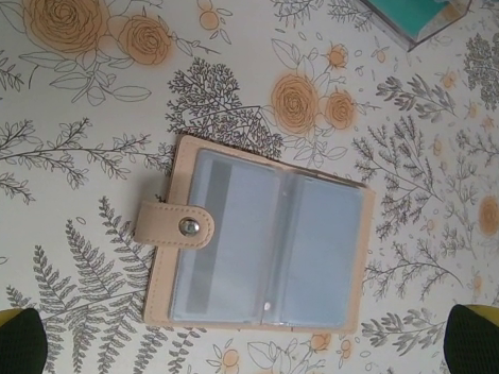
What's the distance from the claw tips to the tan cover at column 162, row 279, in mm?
I'd put it at 136 mm.

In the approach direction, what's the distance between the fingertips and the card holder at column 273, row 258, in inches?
5.3 in along the approach axis.

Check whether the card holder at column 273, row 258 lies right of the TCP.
Yes

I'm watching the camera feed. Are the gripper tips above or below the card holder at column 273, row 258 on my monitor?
The gripper tips appear below the card holder at column 273, row 258 in the photo.

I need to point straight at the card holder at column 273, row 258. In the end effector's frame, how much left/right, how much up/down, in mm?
Go 20 mm right and 83 mm down.

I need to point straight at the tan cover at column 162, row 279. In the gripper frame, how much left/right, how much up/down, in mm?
It's 41 mm left and 76 mm down in the gripper's frame.

